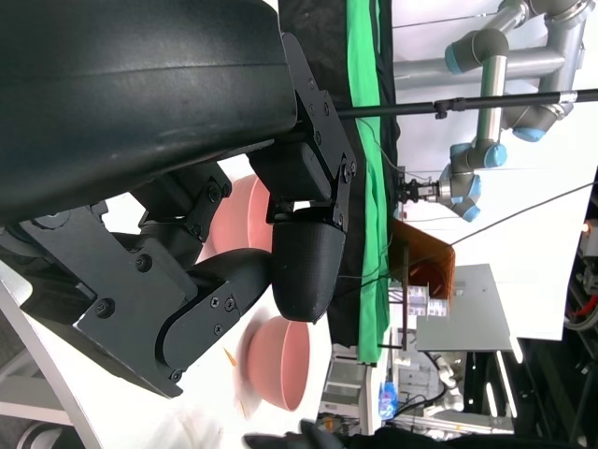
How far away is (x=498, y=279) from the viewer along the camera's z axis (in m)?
2.382

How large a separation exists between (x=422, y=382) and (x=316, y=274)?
430.6 cm

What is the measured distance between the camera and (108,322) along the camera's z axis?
0.266 ft

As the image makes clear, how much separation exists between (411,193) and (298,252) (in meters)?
1.350

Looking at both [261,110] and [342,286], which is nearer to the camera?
[261,110]

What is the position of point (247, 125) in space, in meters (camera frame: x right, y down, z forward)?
(-0.013, -0.023, 0.084)

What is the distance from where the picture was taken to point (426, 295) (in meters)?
1.095

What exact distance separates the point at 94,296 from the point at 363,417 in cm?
148.4

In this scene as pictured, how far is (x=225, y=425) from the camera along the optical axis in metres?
0.402

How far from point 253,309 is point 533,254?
7.519 ft

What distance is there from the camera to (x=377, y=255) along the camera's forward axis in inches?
41.07

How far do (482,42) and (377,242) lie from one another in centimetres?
80.4

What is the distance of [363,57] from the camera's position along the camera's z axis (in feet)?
2.812

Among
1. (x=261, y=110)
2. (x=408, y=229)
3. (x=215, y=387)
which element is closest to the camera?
(x=261, y=110)

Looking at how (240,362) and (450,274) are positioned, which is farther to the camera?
(450,274)

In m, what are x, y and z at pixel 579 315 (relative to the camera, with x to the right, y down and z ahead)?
(3.237, 1.069, 4.303)

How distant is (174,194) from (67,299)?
2.10 inches

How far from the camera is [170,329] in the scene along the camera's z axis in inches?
3.74

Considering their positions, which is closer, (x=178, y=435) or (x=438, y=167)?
(x=178, y=435)

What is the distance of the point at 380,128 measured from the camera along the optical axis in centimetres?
113.8

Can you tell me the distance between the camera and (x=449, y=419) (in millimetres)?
2769

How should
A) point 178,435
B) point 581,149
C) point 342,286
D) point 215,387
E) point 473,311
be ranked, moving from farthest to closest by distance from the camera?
point 581,149
point 473,311
point 342,286
point 215,387
point 178,435

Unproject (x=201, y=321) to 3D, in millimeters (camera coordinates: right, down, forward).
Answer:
(-29, 28, 106)
